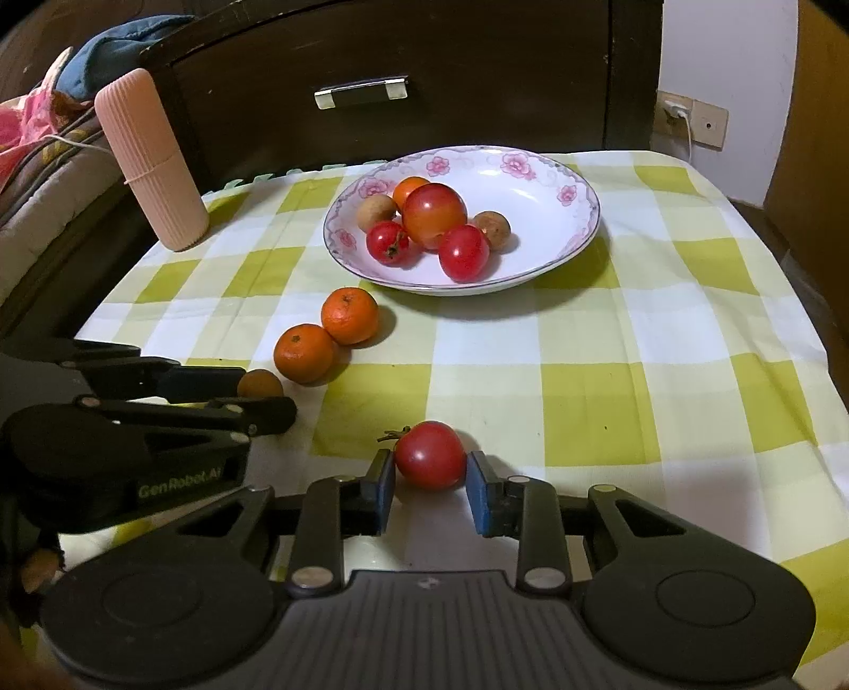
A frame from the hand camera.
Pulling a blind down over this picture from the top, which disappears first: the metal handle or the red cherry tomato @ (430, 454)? the metal handle
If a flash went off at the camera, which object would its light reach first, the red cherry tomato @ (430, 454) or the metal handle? the red cherry tomato
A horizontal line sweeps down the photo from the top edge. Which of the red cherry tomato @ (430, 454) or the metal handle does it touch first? the metal handle
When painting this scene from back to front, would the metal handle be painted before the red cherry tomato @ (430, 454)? yes
